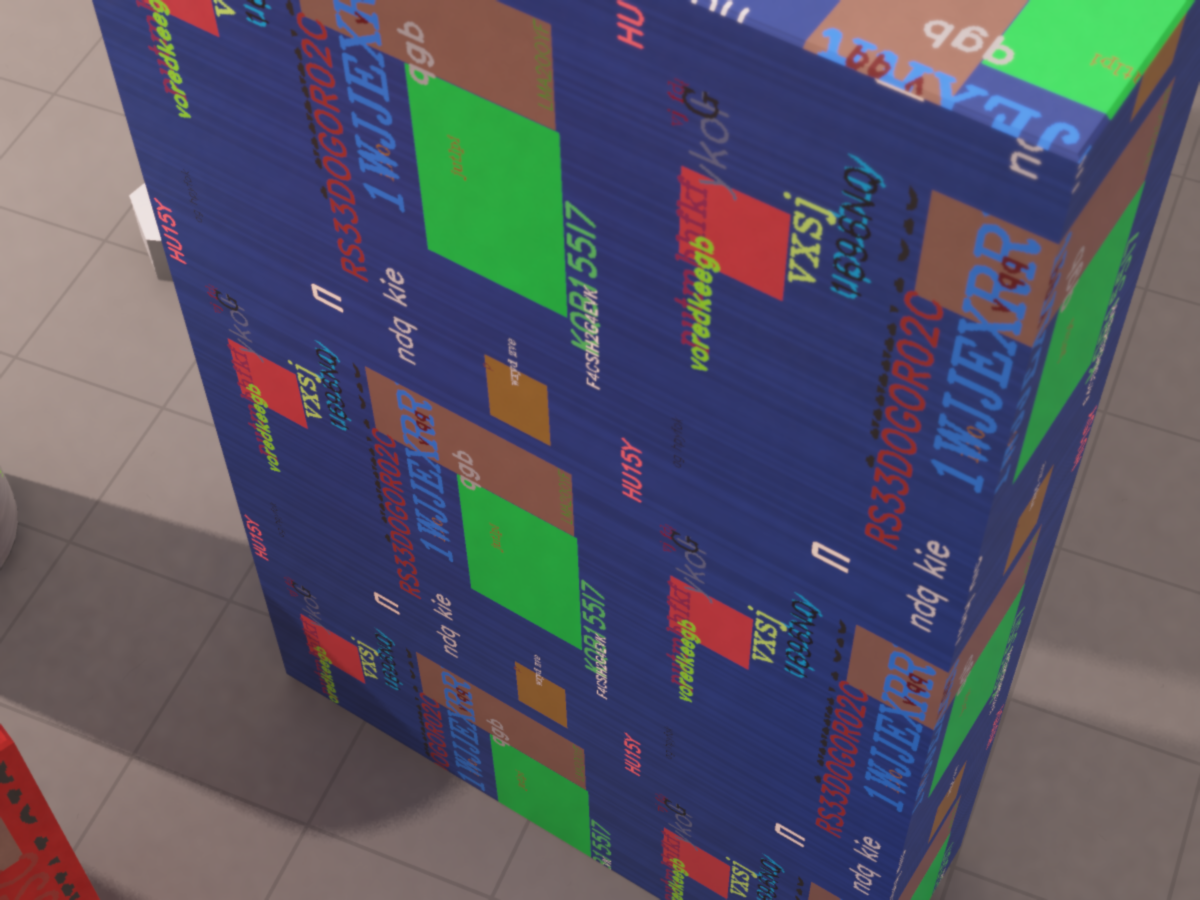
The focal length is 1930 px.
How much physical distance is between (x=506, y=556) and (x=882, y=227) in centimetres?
17.0

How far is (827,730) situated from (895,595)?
6.1cm

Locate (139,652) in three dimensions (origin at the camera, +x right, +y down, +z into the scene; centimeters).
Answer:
(-13.7, 6.0, 57.7)

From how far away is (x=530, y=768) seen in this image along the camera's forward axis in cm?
51.4

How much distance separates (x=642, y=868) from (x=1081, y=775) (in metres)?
0.130

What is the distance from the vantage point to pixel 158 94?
0.377 metres

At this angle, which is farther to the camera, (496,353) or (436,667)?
(436,667)

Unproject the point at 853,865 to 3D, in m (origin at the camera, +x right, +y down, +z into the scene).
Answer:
(0.058, 0.095, 0.443)

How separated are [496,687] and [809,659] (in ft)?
0.403

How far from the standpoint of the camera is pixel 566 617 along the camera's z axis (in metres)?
0.437

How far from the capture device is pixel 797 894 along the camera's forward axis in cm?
47.3

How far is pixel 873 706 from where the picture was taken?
387mm

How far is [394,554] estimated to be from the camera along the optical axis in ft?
1.532

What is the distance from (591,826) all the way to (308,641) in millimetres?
95

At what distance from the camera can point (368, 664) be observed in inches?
20.78

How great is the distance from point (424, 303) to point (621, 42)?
10.0 centimetres

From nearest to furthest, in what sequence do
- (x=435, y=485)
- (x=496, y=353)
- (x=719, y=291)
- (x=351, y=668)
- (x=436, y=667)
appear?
(x=719, y=291), (x=496, y=353), (x=435, y=485), (x=436, y=667), (x=351, y=668)

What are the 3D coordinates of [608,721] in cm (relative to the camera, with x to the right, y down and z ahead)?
(0.2, 6.5, 46.4)

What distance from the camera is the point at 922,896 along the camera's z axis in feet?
1.660

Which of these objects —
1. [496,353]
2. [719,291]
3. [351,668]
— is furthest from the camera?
[351,668]

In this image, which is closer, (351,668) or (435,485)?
(435,485)

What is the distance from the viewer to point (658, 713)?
445 millimetres
